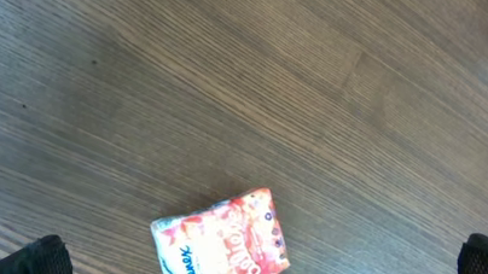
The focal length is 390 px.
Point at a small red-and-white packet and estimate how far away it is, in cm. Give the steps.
Pixel: (219, 244)
Opposite edges: (162, 271), (282, 233)
Size in pixels = sqrt((282 - 162)^2 + (271 - 233)^2) = 126 px
Actual size: about 7.2 cm
Distance from the camera = focal length * actual size / size in pixels = 390 * 7.2 / 126 = 22.3 cm
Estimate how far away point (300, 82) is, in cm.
29.3
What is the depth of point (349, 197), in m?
0.30
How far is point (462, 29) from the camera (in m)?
0.36
